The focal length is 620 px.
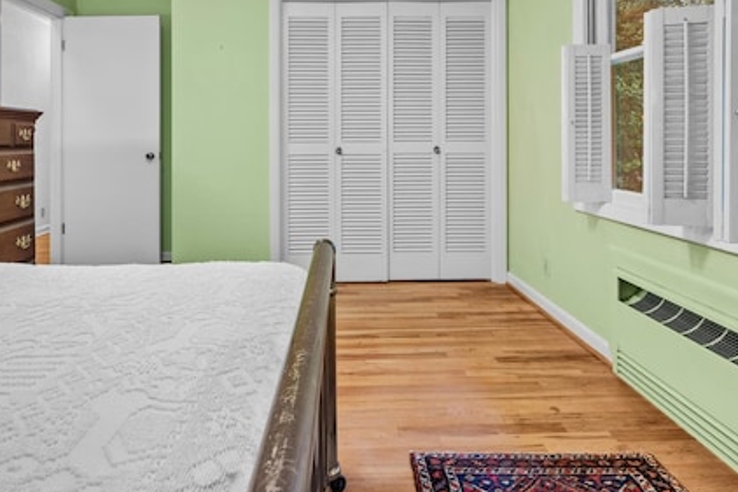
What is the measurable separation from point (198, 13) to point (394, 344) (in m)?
2.85

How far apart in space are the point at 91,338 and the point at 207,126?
3849mm

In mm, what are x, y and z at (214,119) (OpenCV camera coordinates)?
(-1147, -934, 4488)

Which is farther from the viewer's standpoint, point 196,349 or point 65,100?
point 65,100

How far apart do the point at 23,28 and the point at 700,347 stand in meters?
6.00

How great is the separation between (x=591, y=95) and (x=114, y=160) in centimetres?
393

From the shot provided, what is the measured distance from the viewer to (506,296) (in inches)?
169

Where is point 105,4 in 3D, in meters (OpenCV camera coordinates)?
(-2.32, -2.12, 5.24)

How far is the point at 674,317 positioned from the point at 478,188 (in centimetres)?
252

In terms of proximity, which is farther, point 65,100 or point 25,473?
point 65,100

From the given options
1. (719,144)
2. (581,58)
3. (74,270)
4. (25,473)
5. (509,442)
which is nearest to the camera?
(25,473)

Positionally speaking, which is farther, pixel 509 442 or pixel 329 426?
pixel 509 442

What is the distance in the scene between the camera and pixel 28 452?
0.55 m

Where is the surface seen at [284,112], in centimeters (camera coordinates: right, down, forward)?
(-64, -100, 456)

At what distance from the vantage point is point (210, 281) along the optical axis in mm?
1239

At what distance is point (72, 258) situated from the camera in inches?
206

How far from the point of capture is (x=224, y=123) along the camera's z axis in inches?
177

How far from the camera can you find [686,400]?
216cm

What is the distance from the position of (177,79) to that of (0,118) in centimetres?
169

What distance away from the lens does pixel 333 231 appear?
469cm

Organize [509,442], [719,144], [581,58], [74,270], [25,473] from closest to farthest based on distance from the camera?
[25,473] < [74,270] < [719,144] < [509,442] < [581,58]

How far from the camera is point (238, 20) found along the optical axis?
441cm

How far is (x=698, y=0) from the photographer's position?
2313 millimetres
